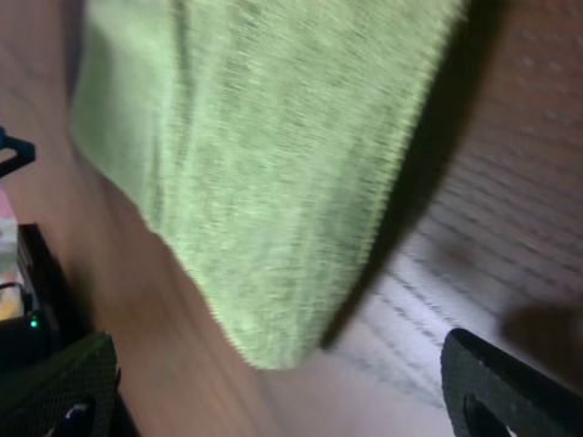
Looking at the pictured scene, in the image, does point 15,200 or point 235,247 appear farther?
point 15,200

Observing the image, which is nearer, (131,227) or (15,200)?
(131,227)

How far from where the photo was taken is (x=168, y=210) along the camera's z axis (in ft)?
0.717

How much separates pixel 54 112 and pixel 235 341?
37.6cm

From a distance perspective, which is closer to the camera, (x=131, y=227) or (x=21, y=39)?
(x=131, y=227)

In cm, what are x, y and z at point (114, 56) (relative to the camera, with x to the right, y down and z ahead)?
(-11.9, -10.9, 25.7)

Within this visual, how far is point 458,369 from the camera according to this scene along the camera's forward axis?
0.091 metres

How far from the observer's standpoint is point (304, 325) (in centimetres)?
12.8

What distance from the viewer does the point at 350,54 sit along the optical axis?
12.7 centimetres

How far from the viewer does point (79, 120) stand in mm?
306

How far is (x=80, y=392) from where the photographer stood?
78 millimetres

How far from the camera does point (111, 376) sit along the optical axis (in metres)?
0.094

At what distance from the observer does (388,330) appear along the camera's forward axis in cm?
12.6

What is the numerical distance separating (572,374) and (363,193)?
6.4 centimetres

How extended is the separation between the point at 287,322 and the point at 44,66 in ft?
1.468

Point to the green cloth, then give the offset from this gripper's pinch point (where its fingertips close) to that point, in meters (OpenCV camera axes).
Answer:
[252, 158], offset (-0.012, -0.060, 0.073)

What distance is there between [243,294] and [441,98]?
9.2 cm

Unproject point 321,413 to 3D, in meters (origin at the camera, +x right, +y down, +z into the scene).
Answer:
(0.011, 0.074, 0.149)
